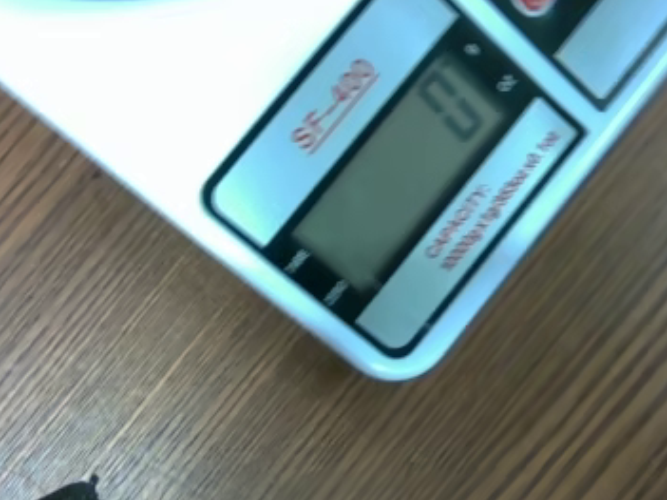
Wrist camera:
Input: Based on the photo, is the display at pixel (x=386, y=191) too wide to grip with fingers that open to 0.8 centimeters? Write 1 for yes and 0 for no.
Output: 1
Input: Determine whether the display at pixel (x=386, y=191) is down or up from the scale at pixel (x=360, y=113) in the image.
Output: down
